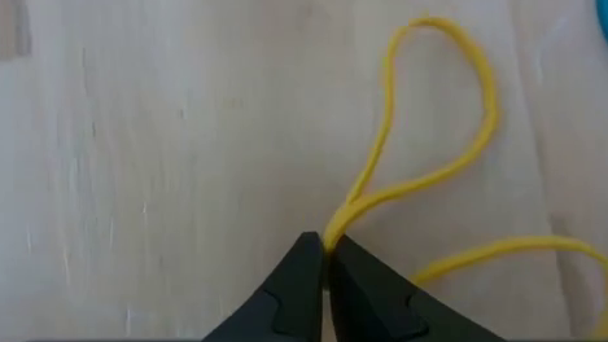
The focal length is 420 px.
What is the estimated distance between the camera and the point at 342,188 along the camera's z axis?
95mm

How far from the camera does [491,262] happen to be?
0.096 m

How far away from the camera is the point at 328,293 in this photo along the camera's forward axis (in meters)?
0.095

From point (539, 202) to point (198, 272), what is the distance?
78 mm

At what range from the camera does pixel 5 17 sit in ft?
0.319

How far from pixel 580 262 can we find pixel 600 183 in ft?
0.059

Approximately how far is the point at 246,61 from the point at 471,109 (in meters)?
0.051

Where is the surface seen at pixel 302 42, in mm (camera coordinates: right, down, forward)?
(0, -29, 96)

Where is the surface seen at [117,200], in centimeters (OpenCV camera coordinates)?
(-4.4, 0.7, 9.6)

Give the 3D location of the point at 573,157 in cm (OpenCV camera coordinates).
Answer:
(5.9, -0.3, 9.4)

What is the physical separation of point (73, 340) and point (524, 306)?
10.5 centimetres

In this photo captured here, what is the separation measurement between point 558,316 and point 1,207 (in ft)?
0.433

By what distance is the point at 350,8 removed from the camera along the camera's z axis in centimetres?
9.6

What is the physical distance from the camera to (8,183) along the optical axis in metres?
0.097

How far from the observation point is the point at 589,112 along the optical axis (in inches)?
3.71

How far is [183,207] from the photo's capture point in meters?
0.096

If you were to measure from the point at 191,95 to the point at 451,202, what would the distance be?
0.210 ft

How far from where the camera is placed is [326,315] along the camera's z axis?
0.096 meters
